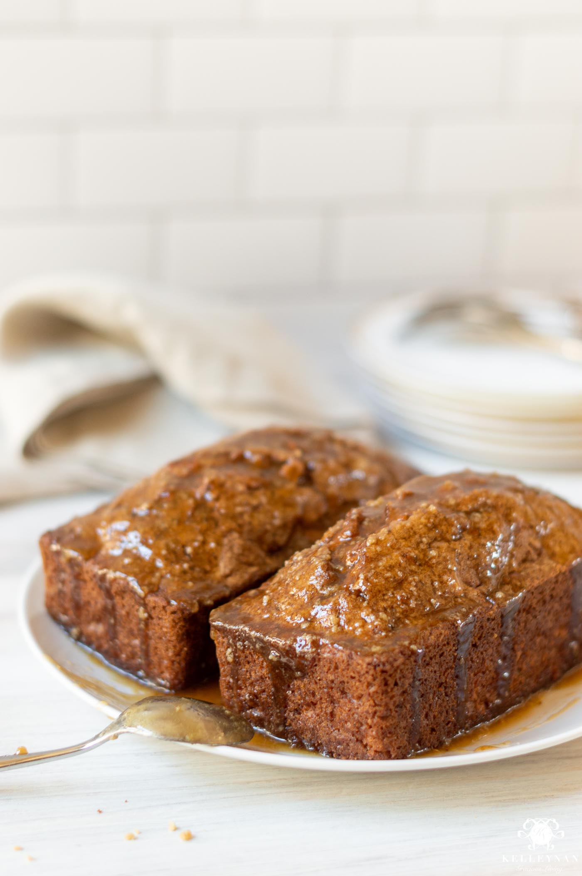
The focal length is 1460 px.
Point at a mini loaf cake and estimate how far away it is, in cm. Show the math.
Location: (200, 544)
Edge pixels: (64, 625), (363, 447)
Apparent size = √((363 - 64)² + (625 - 447)²) = 348 px
Actual size ≈ 13.0 cm
Depth = focal length · actual size / apparent size = 1460 · 13.0 / 348 = 54.5 cm
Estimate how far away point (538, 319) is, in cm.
75.6
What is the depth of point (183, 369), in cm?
71.5
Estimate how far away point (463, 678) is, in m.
0.501
